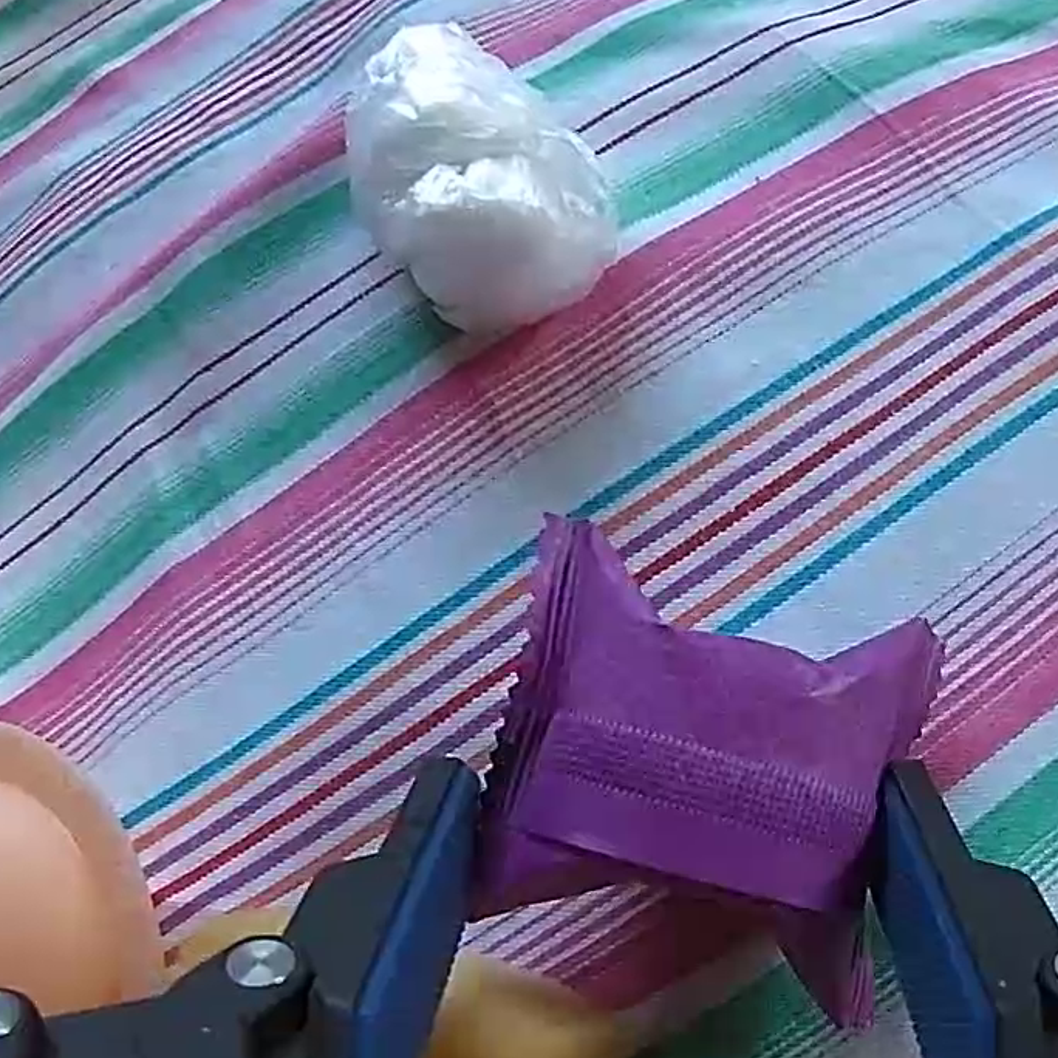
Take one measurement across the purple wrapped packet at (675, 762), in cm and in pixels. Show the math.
True size ≈ 4.8 cm
Opposite edges: (502, 712), (874, 820)
Apparent size = sqrt((874 - 502)^2 + (820 - 712)^2) = 387 px
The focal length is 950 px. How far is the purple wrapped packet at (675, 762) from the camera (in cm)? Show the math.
Distance from the camera = focal length * true size / apparent size = 950 * 4.8 / 387 = 11.8 cm
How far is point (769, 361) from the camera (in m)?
0.166
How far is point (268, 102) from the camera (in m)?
0.212
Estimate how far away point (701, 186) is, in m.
0.183
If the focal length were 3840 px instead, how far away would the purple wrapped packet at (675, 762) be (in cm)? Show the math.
Distance from the camera = focal length * true size / apparent size = 3840 * 4.8 / 387 = 47.6 cm
